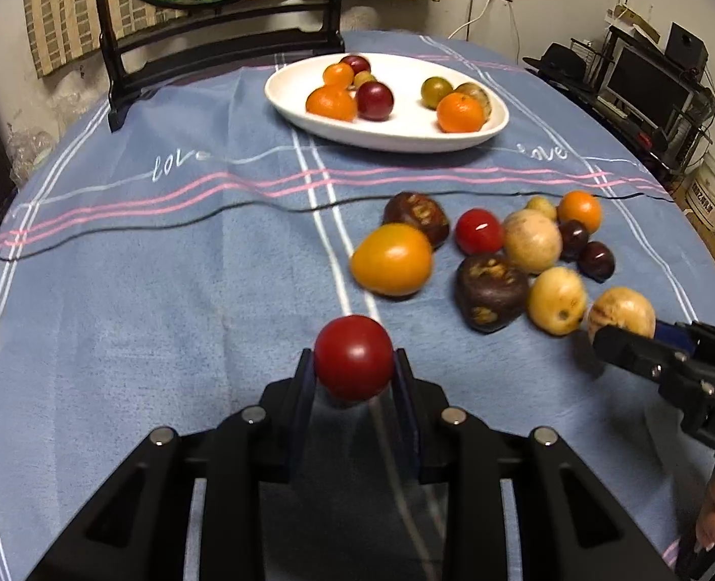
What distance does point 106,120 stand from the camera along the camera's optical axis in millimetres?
291

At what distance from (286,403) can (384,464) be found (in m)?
0.062

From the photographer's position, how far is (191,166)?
209 millimetres

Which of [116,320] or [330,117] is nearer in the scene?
[116,320]

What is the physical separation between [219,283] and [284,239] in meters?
0.048

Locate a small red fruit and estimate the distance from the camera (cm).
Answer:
(353, 363), 10.5 cm

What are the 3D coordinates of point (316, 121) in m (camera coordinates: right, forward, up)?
(-0.031, 0.208, 0.127)

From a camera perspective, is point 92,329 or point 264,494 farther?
point 92,329

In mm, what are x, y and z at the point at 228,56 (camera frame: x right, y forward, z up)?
(-189, 331, 343)

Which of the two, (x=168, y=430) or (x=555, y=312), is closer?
(x=168, y=430)

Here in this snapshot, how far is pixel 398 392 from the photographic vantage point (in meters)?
0.102

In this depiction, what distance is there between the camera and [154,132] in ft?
0.832

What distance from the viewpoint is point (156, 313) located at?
0.149m

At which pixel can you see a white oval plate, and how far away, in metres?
[291,88], 0.287 metres

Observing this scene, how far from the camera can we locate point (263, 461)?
0.066m

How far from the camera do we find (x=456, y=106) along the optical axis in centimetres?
23.3

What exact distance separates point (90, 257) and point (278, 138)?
0.602ft

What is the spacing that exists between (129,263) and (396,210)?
17.7 centimetres

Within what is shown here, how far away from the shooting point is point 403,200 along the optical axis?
0.183 m
